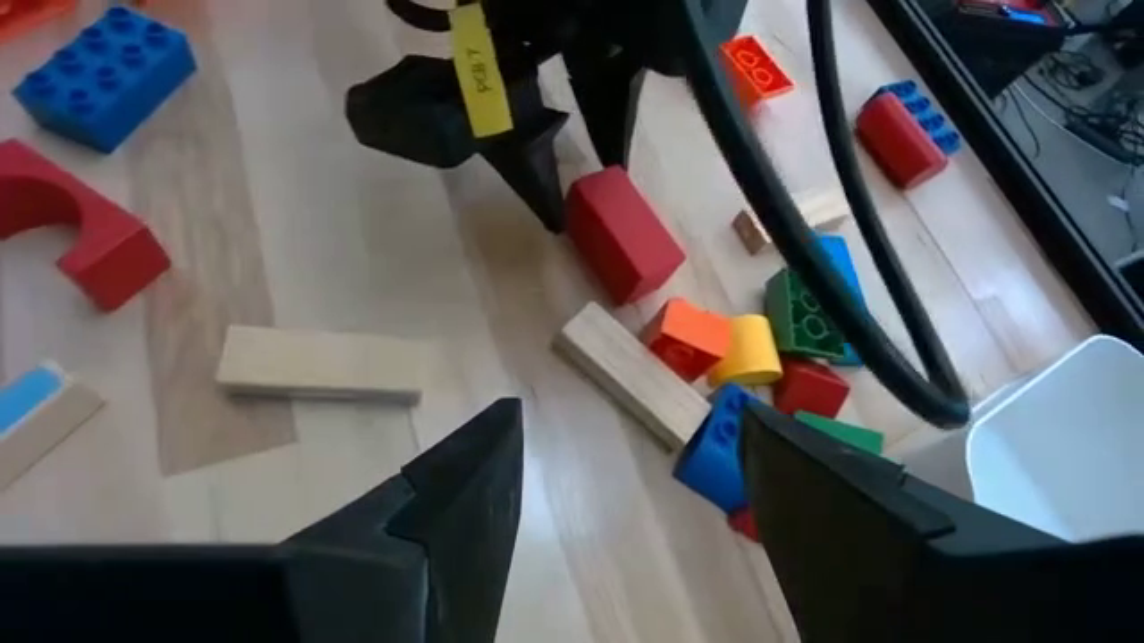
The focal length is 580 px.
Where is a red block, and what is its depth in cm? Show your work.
Pixel: (626, 243)
Endpoints: (583, 259), (651, 210)
Size in the image = √((651 - 583)² + (259 - 210)²) = 84 px
Physical size ≈ 4.2 cm
Distance = focal length · physical size / size in the image = 580 · 4.2 / 84 = 29.0 cm
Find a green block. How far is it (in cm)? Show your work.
Pixel: (808, 336)
Endpoints: (767, 282), (820, 357)
Size in the image = √((820 - 767)² + (357 - 282)²) = 92 px
Physical size ≈ 4.9 cm
Distance = focal length · physical size / size in the image = 580 · 4.9 / 92 = 30.9 cm
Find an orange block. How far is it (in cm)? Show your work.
Pixel: (685, 336)
Endpoints: (659, 311), (718, 360)
Size in the image = √((718 - 659)² + (360 - 311)²) = 77 px
Physical size ≈ 3.4 cm
Distance = focal length · physical size / size in the image = 580 · 3.4 / 77 = 25.6 cm
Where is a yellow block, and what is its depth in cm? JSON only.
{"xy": [748, 367], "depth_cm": 27.6}
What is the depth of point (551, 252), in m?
0.296
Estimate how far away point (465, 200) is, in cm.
29.4
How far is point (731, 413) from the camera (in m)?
0.265
